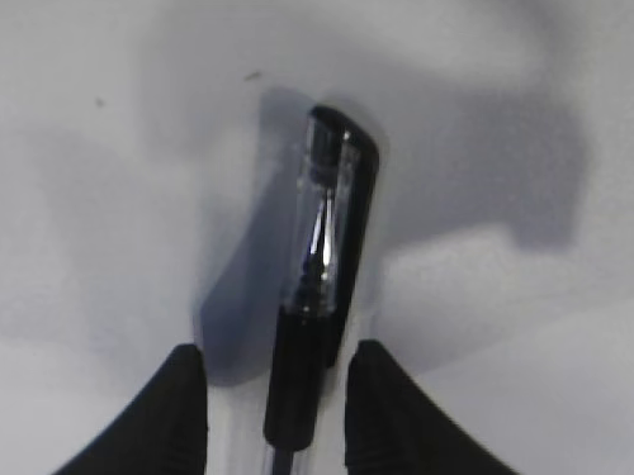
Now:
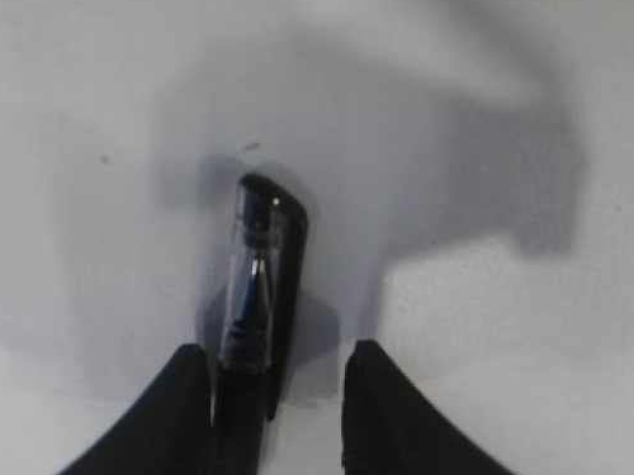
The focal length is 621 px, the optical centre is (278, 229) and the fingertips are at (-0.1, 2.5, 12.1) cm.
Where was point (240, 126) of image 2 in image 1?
[239, 55]
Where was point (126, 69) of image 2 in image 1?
[113, 1]
